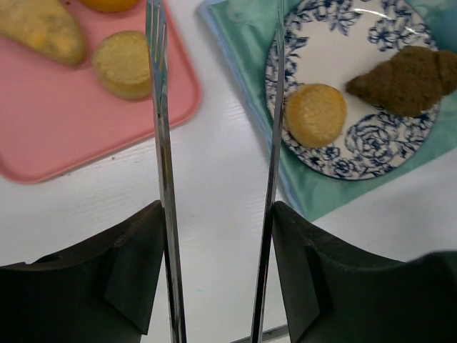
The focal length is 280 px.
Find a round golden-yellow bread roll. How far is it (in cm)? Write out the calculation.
Location: (316, 111)
Edges: (315, 83), (315, 147)
Span in the image = 147 - 83 = 64 px
Actual span: about 6.4 cm
Distance = focal length * actual span / span in the image = 280 * 6.4 / 64 = 28.0 cm
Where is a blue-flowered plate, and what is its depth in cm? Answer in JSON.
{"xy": [337, 38], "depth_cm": 31.5}
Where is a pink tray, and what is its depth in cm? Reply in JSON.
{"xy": [61, 121], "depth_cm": 28.2}
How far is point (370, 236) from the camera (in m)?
0.350
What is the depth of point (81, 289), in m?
0.066
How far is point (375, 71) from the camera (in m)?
0.293
